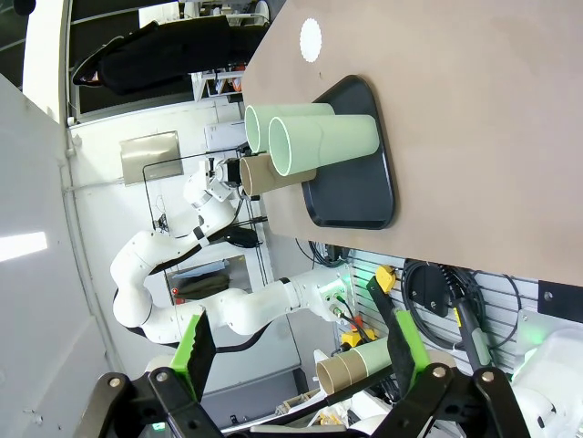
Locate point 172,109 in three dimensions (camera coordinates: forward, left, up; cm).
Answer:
(410.9, 163.4, 161.8)

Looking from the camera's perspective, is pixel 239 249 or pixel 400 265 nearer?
pixel 400 265

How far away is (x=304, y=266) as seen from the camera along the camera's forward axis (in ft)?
11.245

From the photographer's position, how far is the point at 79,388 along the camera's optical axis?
7.969 ft

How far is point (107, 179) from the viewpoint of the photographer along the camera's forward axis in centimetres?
382.6

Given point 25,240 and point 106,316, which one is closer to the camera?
point 25,240

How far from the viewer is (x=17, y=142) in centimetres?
220.1

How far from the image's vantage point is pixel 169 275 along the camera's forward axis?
158.35 inches

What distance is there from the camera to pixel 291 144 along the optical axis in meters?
0.431

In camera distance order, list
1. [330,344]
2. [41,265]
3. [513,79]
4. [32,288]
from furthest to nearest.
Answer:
[330,344], [41,265], [32,288], [513,79]

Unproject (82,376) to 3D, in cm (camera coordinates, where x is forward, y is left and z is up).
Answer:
(260.4, 210.2, -147.9)

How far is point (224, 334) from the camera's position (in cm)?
423.2

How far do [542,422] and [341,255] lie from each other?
29.91 inches

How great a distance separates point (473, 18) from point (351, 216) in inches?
16.98

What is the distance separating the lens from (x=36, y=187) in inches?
102.65

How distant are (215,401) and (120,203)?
324.8 centimetres

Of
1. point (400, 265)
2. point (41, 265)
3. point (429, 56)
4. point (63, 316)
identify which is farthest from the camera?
point (63, 316)

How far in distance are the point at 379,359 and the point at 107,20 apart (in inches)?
197.01

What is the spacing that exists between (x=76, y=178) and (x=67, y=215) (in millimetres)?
569

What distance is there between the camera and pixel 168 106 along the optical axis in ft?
13.432

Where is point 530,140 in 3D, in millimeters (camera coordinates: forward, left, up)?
(264, -239, 88)

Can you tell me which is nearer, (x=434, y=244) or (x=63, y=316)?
(x=434, y=244)

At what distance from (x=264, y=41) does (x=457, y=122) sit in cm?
69.1
